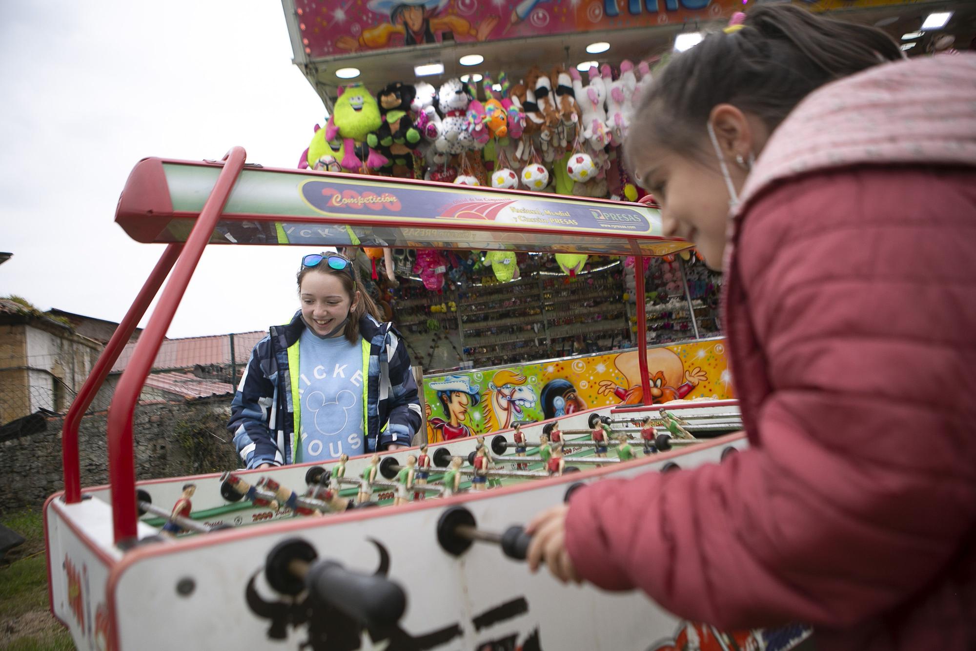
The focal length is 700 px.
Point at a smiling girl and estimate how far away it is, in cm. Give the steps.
Position in the image: (325, 376)
Endpoints: (288, 462), (352, 263)
Apparent size = √((352 − 288)² + (462 − 263)²) = 209 px
Real size ≈ 57.7 cm
Depth = focal length × real size / apparent size = 700 × 57.7 / 209 = 193.3 cm
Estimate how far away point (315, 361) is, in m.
1.94
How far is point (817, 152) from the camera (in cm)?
66.6
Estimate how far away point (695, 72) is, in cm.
85.0
